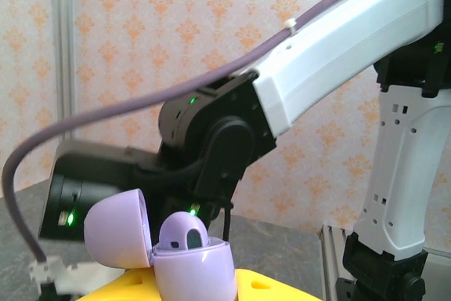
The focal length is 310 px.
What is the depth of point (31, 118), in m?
0.78
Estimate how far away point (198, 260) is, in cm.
6.9
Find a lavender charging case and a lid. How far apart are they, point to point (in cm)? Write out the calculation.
Lavender charging case: at (194, 297), depth ~ 6.8 cm
Lid: at (116, 228), depth ~ 7.4 cm
Offset across the image ~ 2.4 cm
Depth offset = 7.4 - 6.8 = 0.6 cm
Total distance = sqrt(offset across the image**2 + depth offset**2) = sqrt(2.4**2 + 0.6**2) = 2.5 cm
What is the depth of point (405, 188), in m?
0.33
